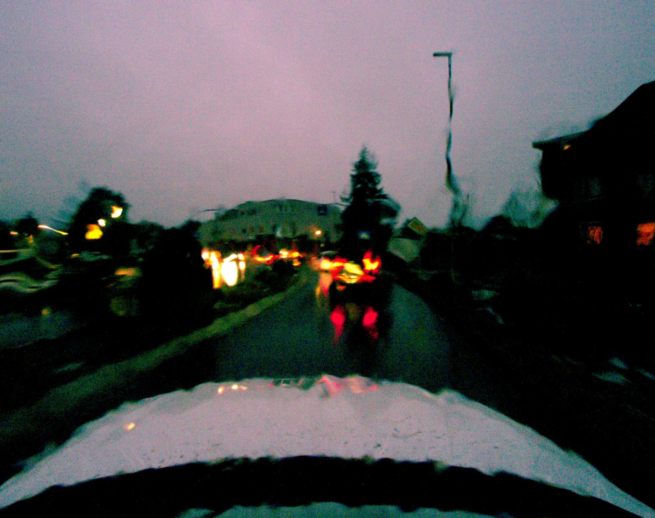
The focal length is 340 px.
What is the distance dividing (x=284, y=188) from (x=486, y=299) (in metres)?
22.3

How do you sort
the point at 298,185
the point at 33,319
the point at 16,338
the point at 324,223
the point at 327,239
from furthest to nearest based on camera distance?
1. the point at 324,223
2. the point at 327,239
3. the point at 298,185
4. the point at 33,319
5. the point at 16,338

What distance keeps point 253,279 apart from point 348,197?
33369mm

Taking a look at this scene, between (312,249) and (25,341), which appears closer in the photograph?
(25,341)

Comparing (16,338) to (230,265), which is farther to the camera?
(230,265)

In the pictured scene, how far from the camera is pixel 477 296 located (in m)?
9.79

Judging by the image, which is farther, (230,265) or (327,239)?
(327,239)

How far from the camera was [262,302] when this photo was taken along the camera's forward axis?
9.40 meters

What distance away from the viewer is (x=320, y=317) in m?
7.97

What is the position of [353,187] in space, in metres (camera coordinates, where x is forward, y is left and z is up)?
(42.76, -3.09, 8.72)

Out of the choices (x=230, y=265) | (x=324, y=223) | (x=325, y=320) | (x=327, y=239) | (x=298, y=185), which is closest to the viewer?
(x=325, y=320)

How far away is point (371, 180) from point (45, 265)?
35978mm

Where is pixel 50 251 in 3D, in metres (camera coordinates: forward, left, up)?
(21.47, 18.76, 0.46)

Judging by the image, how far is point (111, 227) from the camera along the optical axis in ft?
140

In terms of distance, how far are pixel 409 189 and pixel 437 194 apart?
134 centimetres

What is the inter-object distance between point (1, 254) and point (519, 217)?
4007 centimetres

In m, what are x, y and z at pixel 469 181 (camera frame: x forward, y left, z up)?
(15.76, -6.22, 3.39)

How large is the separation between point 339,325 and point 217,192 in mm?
25736

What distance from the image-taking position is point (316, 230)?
6710cm

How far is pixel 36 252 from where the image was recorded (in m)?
30.9

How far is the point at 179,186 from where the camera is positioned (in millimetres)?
32375

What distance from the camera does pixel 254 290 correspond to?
9882 millimetres

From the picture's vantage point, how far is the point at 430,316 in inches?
331
